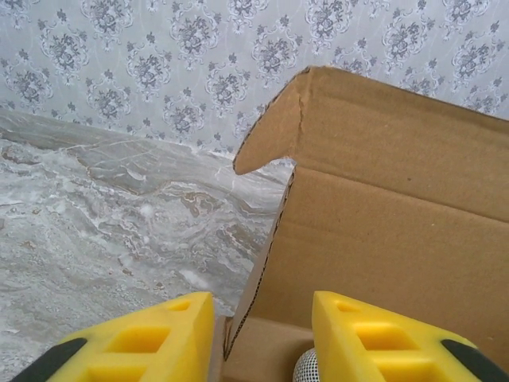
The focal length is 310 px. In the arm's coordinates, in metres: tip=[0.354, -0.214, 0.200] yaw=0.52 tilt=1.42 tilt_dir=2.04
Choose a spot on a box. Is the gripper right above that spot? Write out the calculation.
Box: pixel (391, 222)
Where the gripper would land: below the picture
Offset right in the picture ~ 0.074 m
Offset up in the picture ~ 0.071 m
Picture right, in the arm's axes = (cos(yaw), sin(yaw)) = (cos(0.52), sin(0.52)) = (0.868, 0.497)
Picture up, in the arm's axes = (-sin(yaw), cos(yaw)) = (-0.497, 0.868)
Move = offset right * picture right + offset up * picture up = 0.074 * (0.868, 0.497) + 0.071 * (-0.497, 0.868) = (0.029, 0.098) m
Target = tip + move = (0.354, -0.214) + (0.029, 0.098) = (0.383, -0.116) m
Length of the move = sqrt(0.029**2 + 0.098**2) = 0.102 m
Lined up (within 0.02 m)? 0.102 >= 0.02, so no
